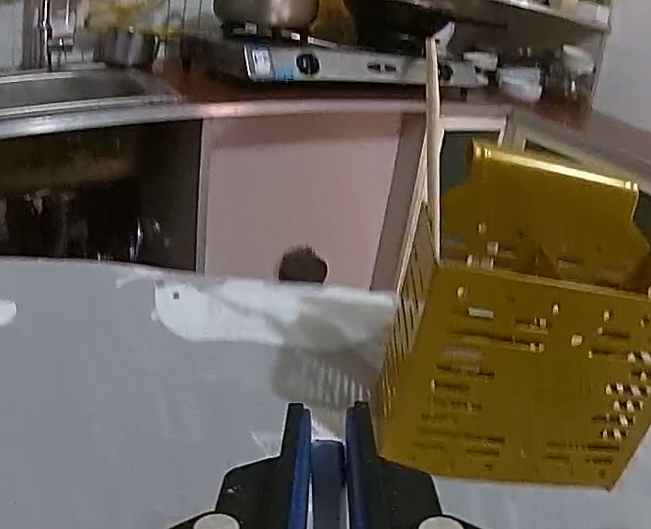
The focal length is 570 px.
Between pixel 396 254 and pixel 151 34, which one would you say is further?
pixel 396 254

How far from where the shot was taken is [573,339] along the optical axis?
25.5cm

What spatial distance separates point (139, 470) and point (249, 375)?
0.10 m

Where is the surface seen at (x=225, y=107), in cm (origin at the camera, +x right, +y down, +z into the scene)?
(-18.0, -28.6, 99.5)

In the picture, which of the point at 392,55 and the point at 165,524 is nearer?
the point at 165,524

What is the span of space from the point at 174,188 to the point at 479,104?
0.82 m

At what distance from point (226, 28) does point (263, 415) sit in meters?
1.11

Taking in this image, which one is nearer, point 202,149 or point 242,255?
point 202,149

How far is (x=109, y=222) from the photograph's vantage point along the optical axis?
1.38 metres

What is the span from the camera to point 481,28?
1981mm

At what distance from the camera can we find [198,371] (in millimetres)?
341

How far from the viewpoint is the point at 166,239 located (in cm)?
123.8

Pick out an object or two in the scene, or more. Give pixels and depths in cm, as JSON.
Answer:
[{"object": "tabletop", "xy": [107, 377], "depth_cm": 32.2}]

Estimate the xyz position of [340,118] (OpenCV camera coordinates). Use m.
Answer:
(0.034, -0.326, 1.241)

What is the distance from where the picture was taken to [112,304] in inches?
15.18

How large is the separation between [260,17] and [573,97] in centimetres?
118.4

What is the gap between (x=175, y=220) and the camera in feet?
3.90

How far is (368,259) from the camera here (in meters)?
1.54
